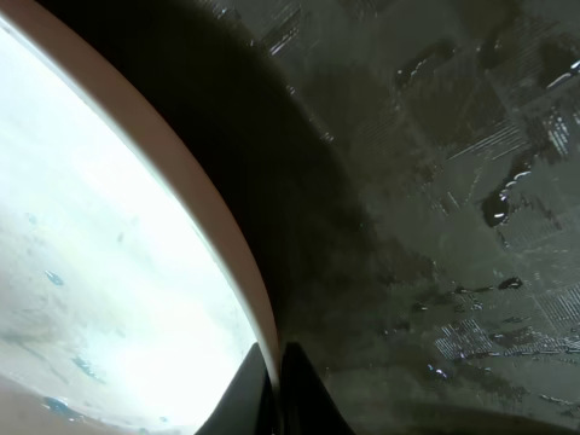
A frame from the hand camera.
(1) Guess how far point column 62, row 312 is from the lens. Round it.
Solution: Approximately 12 centimeters.
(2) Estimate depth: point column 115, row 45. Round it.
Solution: Approximately 7 centimeters.
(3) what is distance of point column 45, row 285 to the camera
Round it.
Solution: Approximately 12 centimeters.
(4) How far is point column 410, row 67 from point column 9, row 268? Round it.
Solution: Approximately 13 centimeters.
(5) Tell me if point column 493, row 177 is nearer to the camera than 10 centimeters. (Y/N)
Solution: Y.
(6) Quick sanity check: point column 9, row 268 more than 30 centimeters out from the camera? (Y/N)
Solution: N.
